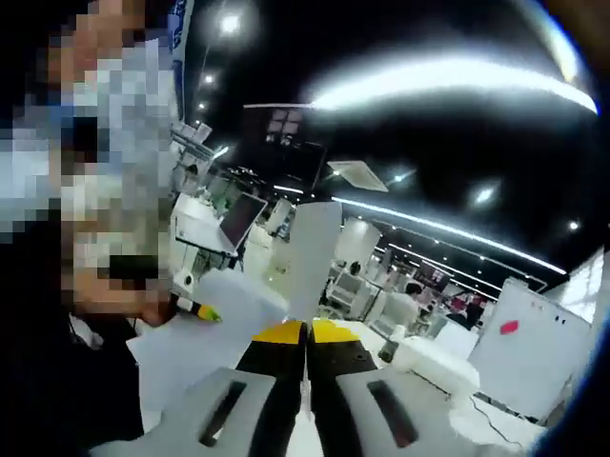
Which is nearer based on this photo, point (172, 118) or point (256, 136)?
point (256, 136)

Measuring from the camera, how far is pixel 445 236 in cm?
433.5

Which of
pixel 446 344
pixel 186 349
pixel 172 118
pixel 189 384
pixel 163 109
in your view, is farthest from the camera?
pixel 172 118

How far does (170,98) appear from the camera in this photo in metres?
2.36

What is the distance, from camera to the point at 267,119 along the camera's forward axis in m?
0.85

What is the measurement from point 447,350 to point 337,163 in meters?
3.25

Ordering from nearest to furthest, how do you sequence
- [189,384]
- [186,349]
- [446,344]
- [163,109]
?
1. [189,384]
2. [186,349]
3. [446,344]
4. [163,109]

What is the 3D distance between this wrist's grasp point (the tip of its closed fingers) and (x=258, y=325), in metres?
0.28

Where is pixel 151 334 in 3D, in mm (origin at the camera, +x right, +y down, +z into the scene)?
(-335, 224, 293)

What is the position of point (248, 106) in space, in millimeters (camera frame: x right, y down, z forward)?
(-318, -694, 922)

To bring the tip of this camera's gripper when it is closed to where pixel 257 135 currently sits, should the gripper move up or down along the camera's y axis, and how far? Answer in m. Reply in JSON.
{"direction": "up", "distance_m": 0.519}

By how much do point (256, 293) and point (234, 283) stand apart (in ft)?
0.20

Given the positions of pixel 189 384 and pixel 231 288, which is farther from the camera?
pixel 231 288

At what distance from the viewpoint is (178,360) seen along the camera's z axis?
0.928ft

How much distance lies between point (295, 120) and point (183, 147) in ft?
15.35

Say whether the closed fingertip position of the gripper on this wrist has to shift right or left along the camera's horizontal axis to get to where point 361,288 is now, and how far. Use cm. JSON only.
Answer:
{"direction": "right", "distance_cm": 92.8}

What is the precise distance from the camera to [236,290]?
1.323 ft

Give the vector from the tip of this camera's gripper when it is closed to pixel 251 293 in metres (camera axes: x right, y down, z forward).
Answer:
(-0.127, 0.077, 0.273)

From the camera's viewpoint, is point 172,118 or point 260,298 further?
point 172,118

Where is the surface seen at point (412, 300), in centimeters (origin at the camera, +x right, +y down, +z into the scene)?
(131.4, 85.6, 212.6)

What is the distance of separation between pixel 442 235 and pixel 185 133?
6.92 m

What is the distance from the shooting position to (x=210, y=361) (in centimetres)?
31.8

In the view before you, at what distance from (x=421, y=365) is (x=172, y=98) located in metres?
4.62

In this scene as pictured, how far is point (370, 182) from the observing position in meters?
3.40

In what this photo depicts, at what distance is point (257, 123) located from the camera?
2.885ft

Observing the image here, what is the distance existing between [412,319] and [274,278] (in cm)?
284.4

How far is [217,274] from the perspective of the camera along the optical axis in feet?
1.42
